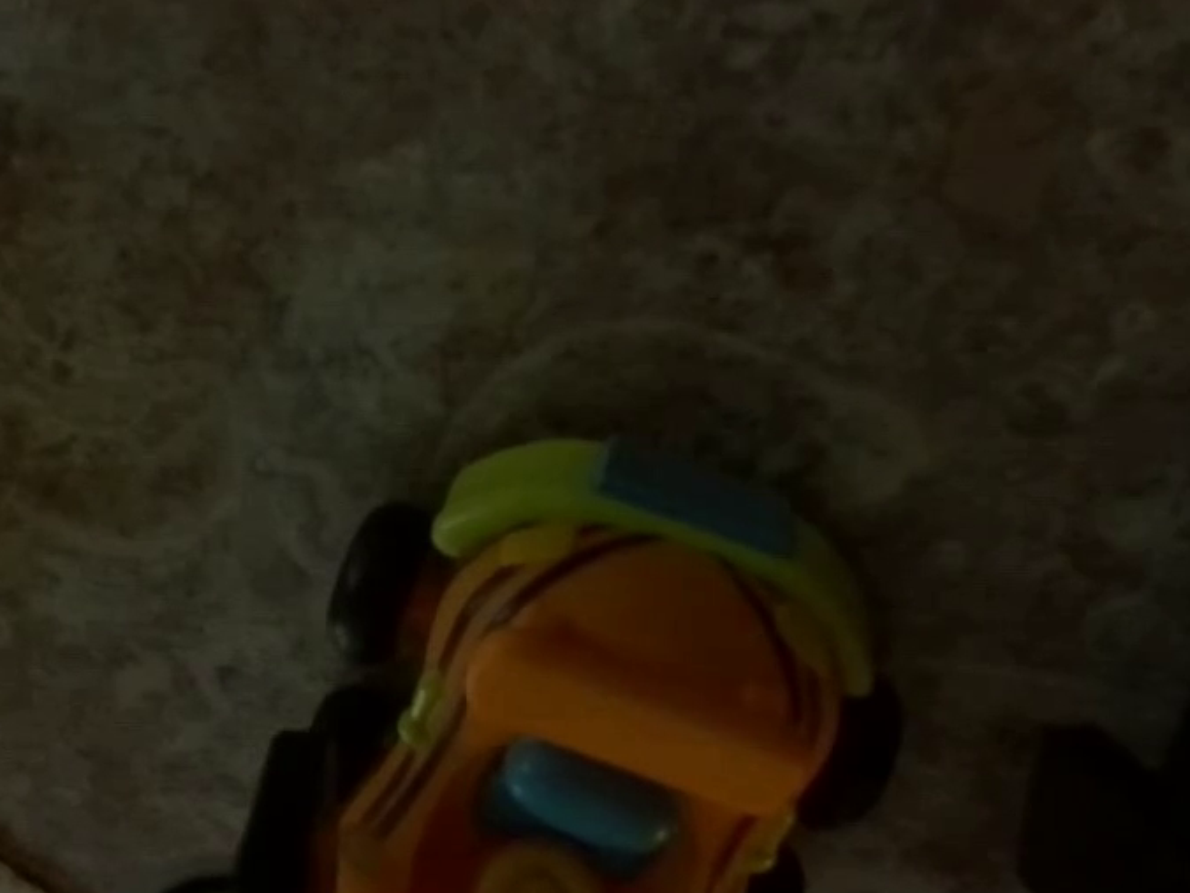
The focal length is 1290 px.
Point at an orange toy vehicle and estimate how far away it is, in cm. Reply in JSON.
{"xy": [622, 712], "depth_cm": 17.5}
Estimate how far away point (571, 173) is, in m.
0.199
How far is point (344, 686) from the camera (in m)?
0.257
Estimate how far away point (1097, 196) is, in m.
0.184
